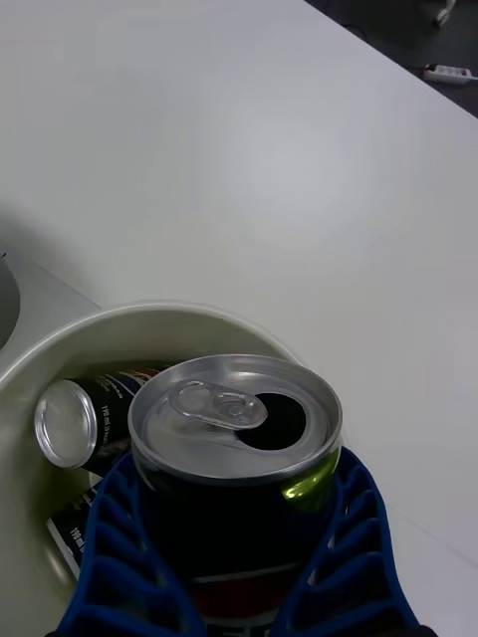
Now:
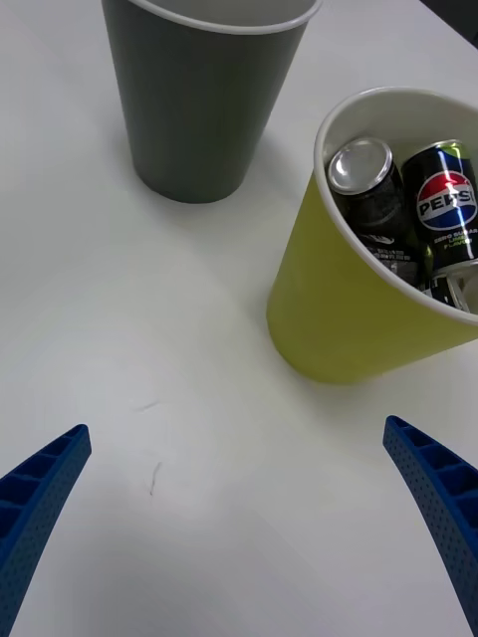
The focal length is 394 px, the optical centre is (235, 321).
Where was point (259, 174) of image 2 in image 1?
[38, 292]
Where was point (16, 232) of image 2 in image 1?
out of view
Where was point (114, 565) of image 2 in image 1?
out of view
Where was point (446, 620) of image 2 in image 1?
out of view
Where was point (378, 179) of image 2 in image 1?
[87, 452]
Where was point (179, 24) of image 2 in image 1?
out of view
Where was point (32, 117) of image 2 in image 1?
out of view
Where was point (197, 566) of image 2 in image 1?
out of view
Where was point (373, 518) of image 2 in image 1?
out of view
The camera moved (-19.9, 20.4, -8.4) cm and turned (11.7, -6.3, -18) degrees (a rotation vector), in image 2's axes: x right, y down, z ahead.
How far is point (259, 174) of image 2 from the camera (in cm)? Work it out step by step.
Match in image 1: (38, 292)
Lens distortion: small
Without the rotation = (38, 292) rotated by (-11.7, 6.3, 18) degrees = (96, 321)
Disparity in x = 96 − 259 = -163 px
Pixels from centre = 96 − 235 = -139 px
Depth = (focal length × move right − pixels from centre × move ahead) ÷ disparity = (394 × (-19.9) − (-139) × (-8.4)) ÷ (-163) = (-7840.6 − 1167.6) ÷ (-163) = -9008.2 ÷ (-163) = 55.3 cm
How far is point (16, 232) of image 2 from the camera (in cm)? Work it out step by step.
Match in image 1: out of view, so can't triangulate
Depth by eye ≈ 43.8 cm
